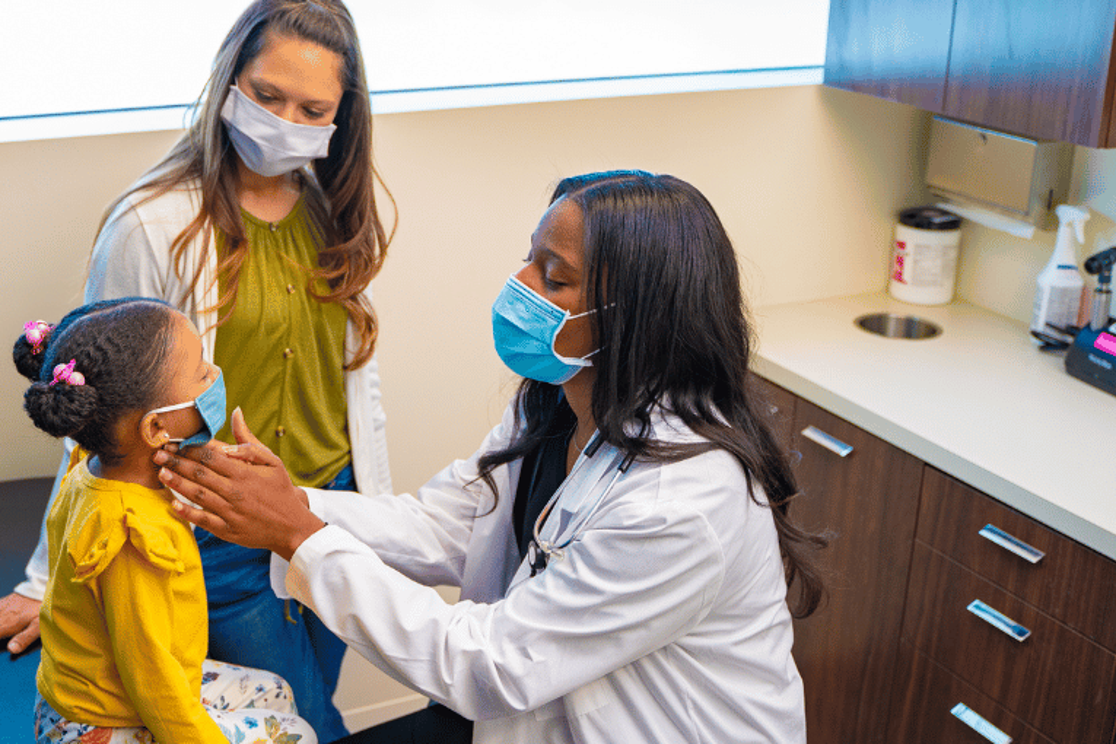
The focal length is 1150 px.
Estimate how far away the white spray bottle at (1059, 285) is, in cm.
240.2
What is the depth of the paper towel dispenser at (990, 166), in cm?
255.3
